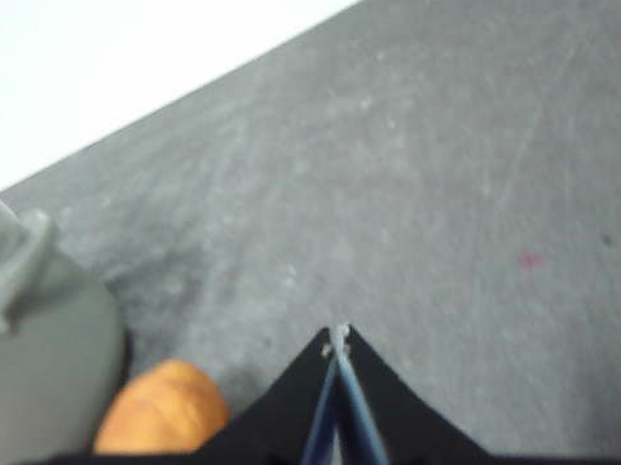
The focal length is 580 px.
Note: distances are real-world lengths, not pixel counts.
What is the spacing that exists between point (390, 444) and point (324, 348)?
3.6 centimetres

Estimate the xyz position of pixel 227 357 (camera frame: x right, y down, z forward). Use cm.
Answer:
(-5.2, 7.8, 36.6)

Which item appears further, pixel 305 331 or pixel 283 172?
pixel 283 172

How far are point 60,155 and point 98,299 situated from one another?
1.976 feet

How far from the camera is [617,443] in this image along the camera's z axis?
0.211 metres

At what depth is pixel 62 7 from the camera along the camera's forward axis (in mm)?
779

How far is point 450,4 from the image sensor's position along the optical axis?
0.576m

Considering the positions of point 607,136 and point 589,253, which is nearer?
point 589,253

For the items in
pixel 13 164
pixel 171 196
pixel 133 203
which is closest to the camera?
pixel 171 196

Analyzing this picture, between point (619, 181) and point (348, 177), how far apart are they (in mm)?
196

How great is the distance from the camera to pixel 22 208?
2.724ft

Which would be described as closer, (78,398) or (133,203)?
(78,398)

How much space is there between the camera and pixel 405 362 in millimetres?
290

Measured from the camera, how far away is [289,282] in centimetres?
38.7

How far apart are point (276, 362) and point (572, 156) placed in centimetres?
20.8

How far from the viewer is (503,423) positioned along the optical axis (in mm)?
240

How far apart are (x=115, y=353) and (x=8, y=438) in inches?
3.37

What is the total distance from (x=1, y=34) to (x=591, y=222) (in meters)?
0.804

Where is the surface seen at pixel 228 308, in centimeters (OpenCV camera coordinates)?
(-5.6, 5.2, 40.2)

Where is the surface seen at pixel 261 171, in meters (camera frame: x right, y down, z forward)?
(-0.044, -0.056, 0.528)

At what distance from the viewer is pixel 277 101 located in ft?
2.073

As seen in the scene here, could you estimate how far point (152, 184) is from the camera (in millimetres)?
646

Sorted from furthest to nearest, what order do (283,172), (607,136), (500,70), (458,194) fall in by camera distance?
1. (283,172)
2. (500,70)
3. (458,194)
4. (607,136)
